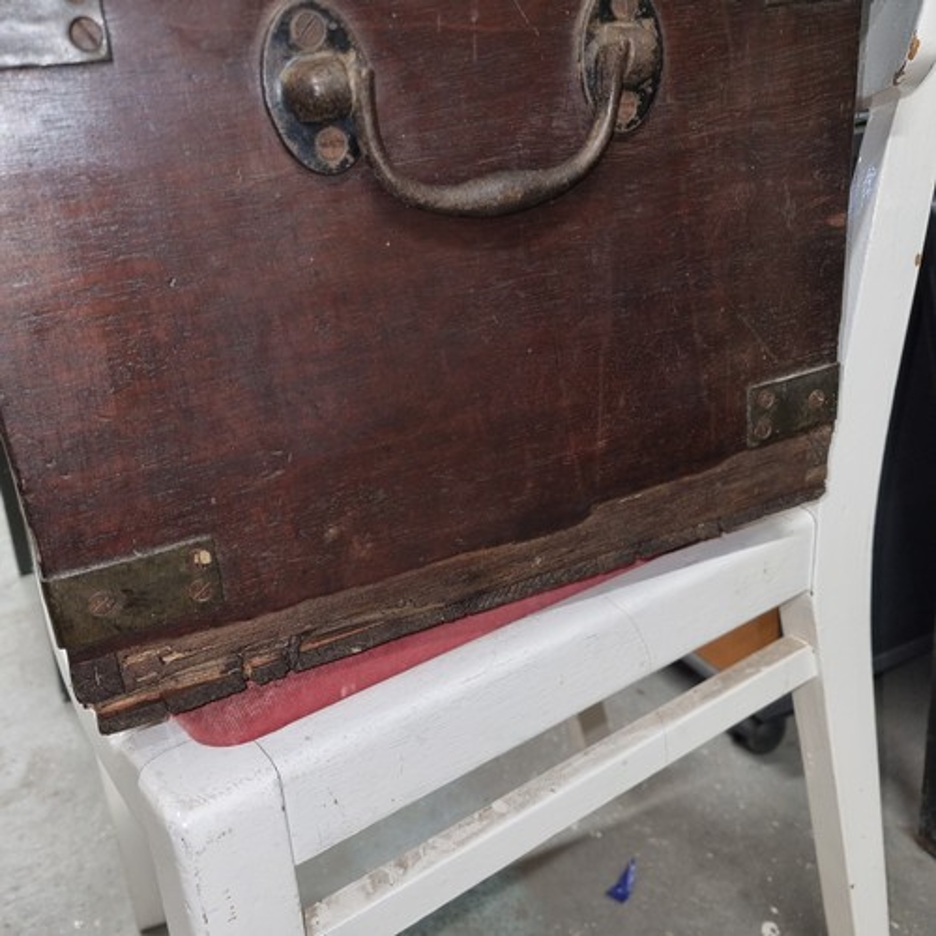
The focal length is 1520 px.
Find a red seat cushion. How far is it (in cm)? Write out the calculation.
Location: (349, 674)
Opposite edges: (191, 734), (614, 573)
Size in the image = sqrt((614 - 191)^2 + (734 - 573)^2) = 453 px
Actual size: about 20.6 cm
Depth = focal length * actual size / size in the image = 1520 * 20.6 / 453 = 69.1 cm
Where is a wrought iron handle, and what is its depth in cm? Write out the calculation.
Location: (504, 180)
Opposite edges: (380, 182), (613, 130)
Size in the image = sqrt((613 - 380)^2 + (182 - 130)^2) = 239 px
Actual size: about 9.9 cm
Depth = focal length * actual size / size in the image = 1520 * 9.9 / 239 = 63.0 cm
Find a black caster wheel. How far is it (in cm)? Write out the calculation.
Location: (760, 734)
Opposite edges: (732, 736), (785, 732)
Size in the image = sqrt((785 - 732)^2 + (736 - 732)^2) = 53 px
Actual size: about 4.5 cm
Depth = focal length * actual size / size in the image = 1520 * 4.5 / 53 = 129.1 cm
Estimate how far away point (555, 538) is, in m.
0.719
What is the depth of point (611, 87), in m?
0.641
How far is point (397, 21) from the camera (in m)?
0.607
